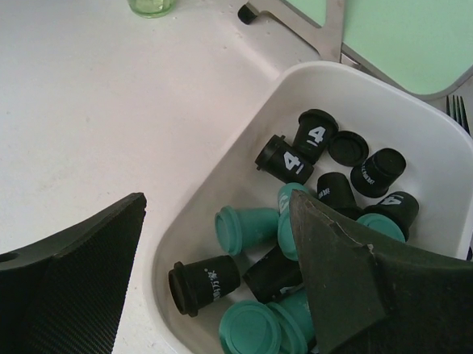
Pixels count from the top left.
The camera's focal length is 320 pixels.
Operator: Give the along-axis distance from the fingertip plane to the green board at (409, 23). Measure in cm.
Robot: Estimated 17.0 cm.
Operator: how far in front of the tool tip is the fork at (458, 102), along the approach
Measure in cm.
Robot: Approx. 17.1 cm.
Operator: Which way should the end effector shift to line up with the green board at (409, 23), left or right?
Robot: right
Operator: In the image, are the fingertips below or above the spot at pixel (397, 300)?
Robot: The fingertips appear above the spot at pixel (397, 300) in the image.
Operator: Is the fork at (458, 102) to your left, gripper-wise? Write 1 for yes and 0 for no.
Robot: 0
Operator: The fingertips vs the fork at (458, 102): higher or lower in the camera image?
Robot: The fingertips are lower in the camera image.
